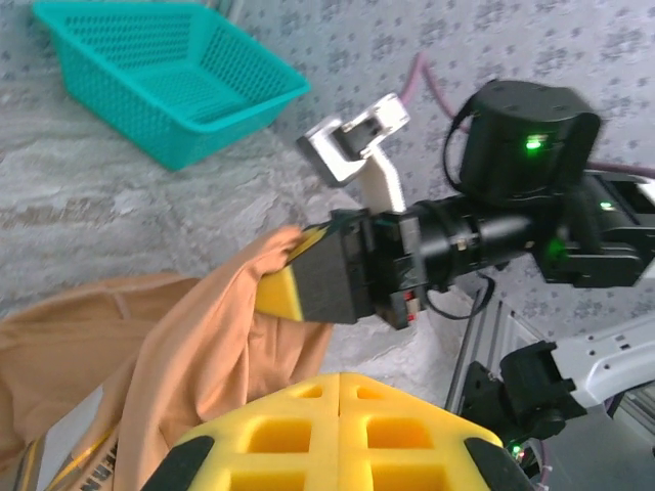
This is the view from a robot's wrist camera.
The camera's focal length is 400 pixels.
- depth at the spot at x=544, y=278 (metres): 0.274
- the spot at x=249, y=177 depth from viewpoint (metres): 0.635
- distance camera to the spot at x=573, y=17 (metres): 0.560
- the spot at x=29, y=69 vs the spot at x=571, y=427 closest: spot at x=29, y=69
